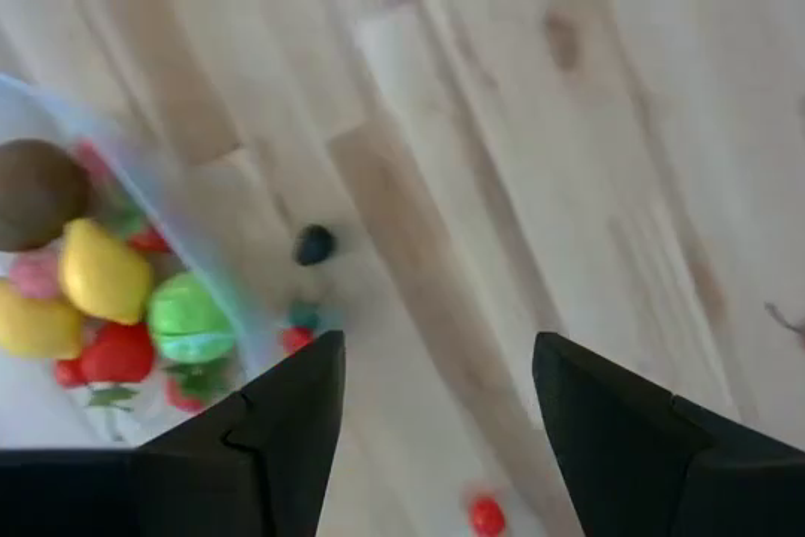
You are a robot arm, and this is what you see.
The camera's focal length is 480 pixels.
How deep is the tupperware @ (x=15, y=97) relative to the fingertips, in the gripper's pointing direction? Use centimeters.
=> Around 19.7 centimeters
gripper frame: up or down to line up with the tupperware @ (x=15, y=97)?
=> Up
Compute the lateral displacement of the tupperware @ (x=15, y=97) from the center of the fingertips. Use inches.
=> Left by 9.3 inches
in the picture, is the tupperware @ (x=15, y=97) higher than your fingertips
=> Yes
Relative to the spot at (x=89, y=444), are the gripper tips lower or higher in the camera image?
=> Higher
